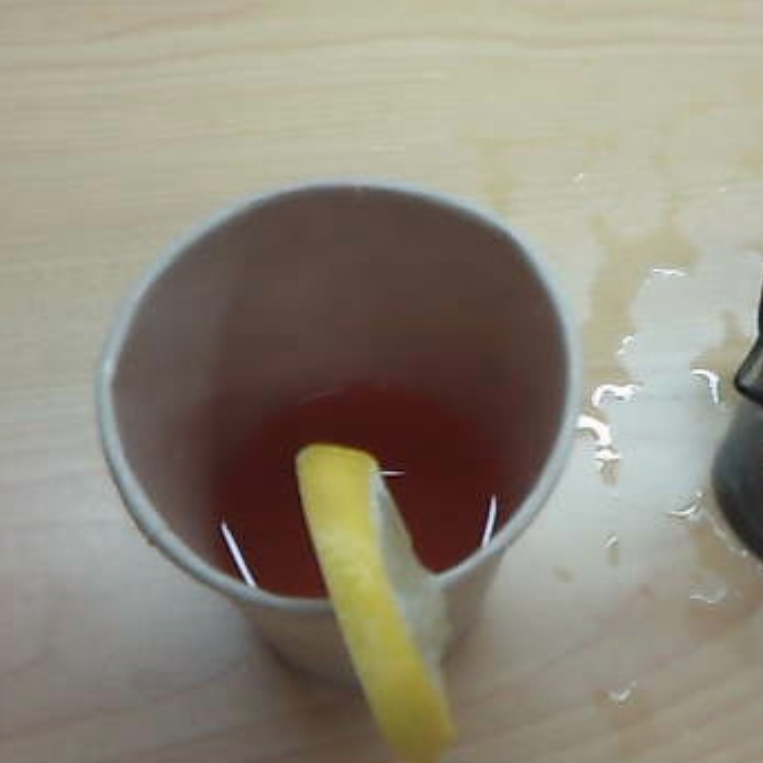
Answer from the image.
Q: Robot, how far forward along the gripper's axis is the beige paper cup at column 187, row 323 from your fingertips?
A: 8.2 cm ahead.
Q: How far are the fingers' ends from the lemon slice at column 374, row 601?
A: 2.5 cm away.
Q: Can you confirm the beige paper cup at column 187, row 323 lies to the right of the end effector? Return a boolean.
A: False
